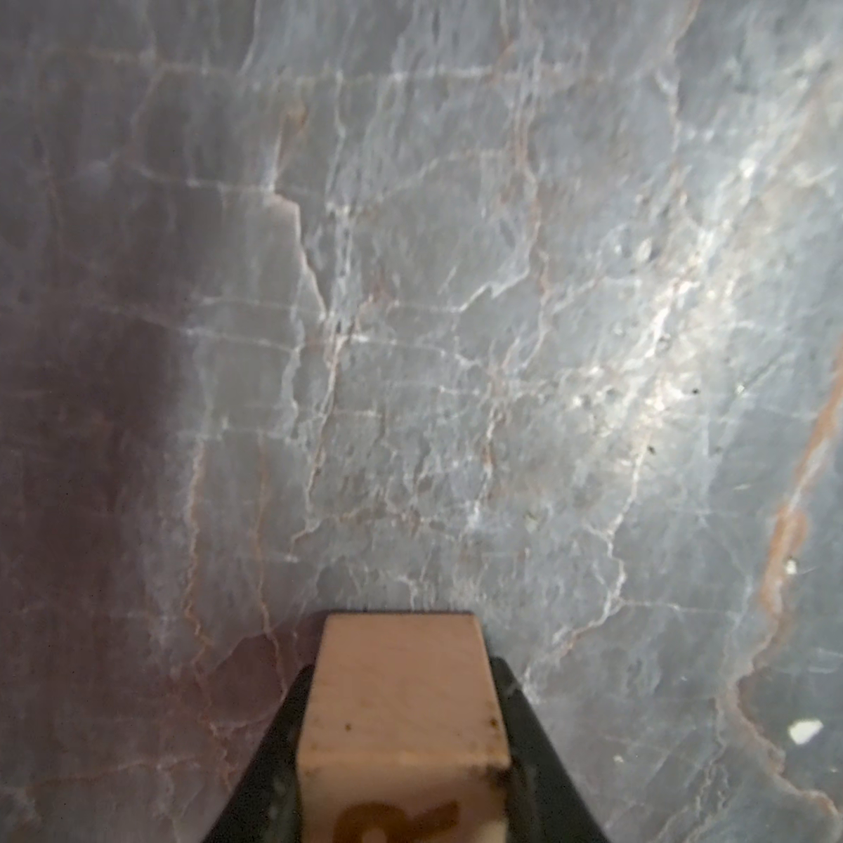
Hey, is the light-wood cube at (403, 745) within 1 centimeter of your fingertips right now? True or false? false
